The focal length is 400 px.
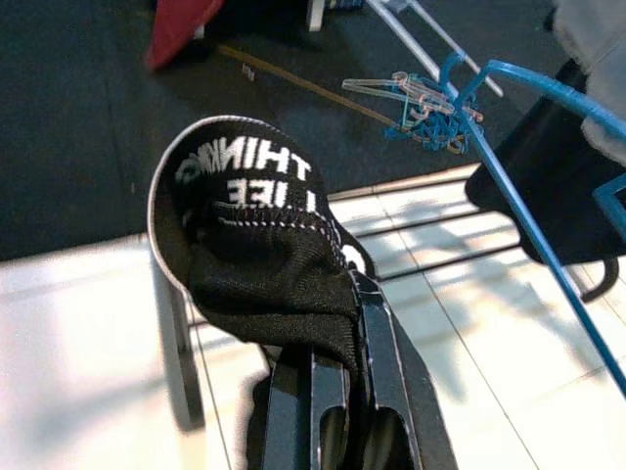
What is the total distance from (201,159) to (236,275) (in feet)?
0.106

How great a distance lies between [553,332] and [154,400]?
2.998 feet

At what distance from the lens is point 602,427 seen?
0.856m

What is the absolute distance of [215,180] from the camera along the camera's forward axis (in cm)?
9.7

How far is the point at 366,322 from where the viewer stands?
0.080 meters

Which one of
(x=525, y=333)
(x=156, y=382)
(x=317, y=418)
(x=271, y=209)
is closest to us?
(x=317, y=418)

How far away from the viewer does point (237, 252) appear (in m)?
0.087

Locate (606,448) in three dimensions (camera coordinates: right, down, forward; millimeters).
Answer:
(613, 453, 832)

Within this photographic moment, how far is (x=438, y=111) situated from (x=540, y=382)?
2.872 ft

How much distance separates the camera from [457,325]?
0.928 metres

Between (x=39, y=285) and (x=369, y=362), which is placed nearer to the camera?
(x=369, y=362)

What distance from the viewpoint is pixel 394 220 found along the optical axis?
106.4cm

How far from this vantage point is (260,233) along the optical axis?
0.087 m

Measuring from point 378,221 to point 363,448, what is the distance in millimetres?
999

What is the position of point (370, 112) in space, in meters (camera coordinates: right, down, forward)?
(0.180, -0.398, 1.303)

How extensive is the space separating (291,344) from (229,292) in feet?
0.056

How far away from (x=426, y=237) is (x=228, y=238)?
3.335 ft

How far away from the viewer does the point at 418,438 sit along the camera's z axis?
6.2 centimetres

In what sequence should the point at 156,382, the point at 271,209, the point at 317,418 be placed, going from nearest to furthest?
the point at 317,418 → the point at 271,209 → the point at 156,382

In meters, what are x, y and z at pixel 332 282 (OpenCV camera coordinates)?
(0.004, 0.010, 0.085)

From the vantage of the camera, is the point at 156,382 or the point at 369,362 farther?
the point at 156,382

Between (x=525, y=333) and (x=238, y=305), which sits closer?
(x=238, y=305)

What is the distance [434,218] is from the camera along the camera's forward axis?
43.13 inches
